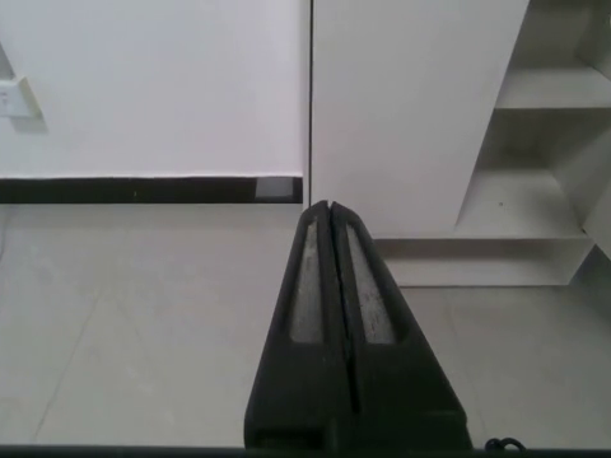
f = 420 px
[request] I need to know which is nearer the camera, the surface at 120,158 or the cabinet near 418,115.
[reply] Going with the cabinet near 418,115.
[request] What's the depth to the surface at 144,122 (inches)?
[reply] It's roughly 33.5 in from the lens.
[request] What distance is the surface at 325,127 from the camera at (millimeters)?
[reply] Roughly 582 mm from the viewpoint.
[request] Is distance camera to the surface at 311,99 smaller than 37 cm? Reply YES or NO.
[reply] NO
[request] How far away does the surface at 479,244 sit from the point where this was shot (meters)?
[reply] 0.851 m, roughly.
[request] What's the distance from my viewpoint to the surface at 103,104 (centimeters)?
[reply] I'd say 82.4 cm.
